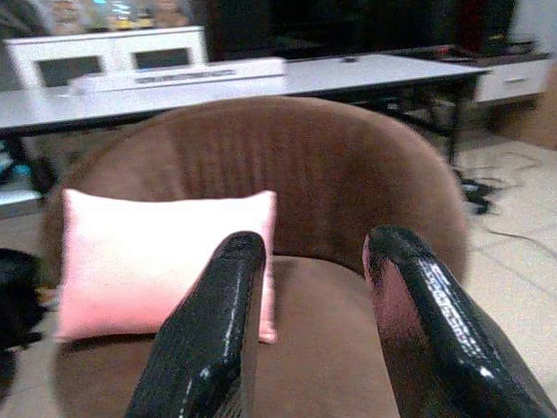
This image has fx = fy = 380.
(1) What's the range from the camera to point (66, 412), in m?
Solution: About 0.628 m from the camera.
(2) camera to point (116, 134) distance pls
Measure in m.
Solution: The depth is 0.909 m.
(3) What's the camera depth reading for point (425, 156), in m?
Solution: Roughly 0.779 m.
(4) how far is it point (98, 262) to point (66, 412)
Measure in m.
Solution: The distance is about 0.246 m.
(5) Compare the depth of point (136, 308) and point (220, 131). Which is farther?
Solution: Probably point (220, 131).
